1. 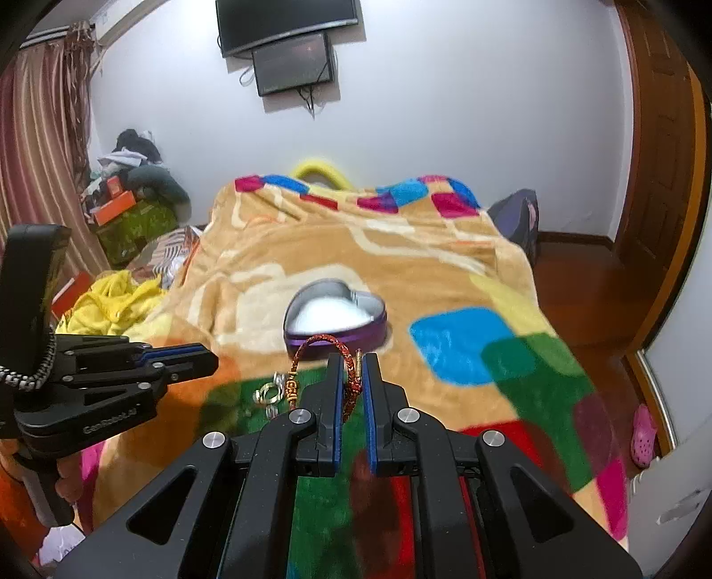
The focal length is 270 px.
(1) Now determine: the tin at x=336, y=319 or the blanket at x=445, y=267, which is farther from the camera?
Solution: The blanket
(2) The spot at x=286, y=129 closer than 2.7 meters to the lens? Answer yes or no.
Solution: Yes
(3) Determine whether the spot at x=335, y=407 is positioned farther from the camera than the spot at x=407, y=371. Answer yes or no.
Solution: No
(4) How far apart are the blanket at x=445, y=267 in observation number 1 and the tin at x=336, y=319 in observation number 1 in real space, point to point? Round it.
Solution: 0.18 meters
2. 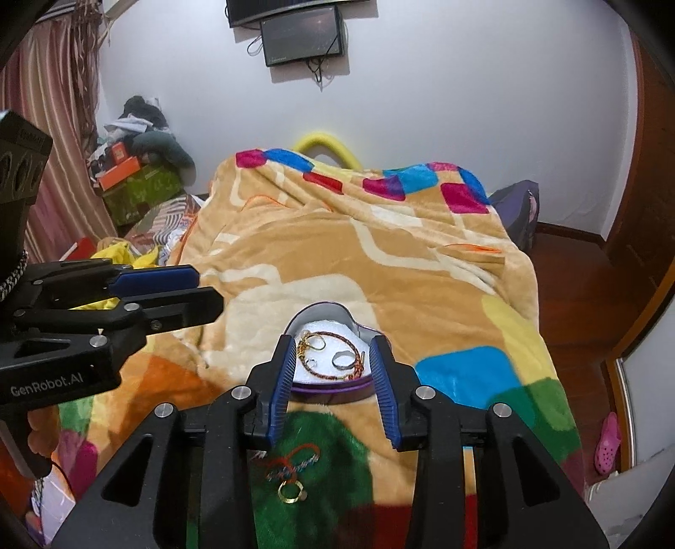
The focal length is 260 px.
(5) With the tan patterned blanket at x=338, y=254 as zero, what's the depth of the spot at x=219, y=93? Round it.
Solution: 0.81 meters
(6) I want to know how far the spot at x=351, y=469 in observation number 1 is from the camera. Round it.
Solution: 0.16 meters
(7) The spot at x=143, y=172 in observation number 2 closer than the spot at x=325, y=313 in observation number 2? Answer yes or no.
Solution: No
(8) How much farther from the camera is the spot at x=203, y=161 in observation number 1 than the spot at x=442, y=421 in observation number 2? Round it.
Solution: 1.34 meters
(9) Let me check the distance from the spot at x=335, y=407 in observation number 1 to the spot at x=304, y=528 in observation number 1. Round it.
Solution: 0.12 meters
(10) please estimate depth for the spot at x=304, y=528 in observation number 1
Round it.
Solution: 0.13 meters
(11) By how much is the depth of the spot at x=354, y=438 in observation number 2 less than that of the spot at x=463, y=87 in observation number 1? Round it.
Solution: 0.83 meters
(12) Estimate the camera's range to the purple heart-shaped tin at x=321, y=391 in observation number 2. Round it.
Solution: 0.19 meters
